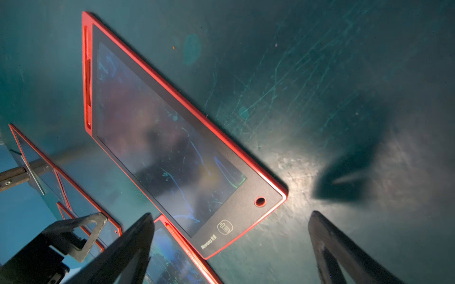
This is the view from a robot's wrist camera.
the tablet near (212,190) along-axis offset from the gripper tips = 0.05 m
the tablet near (212,190) sideways correction = 0.02 m left
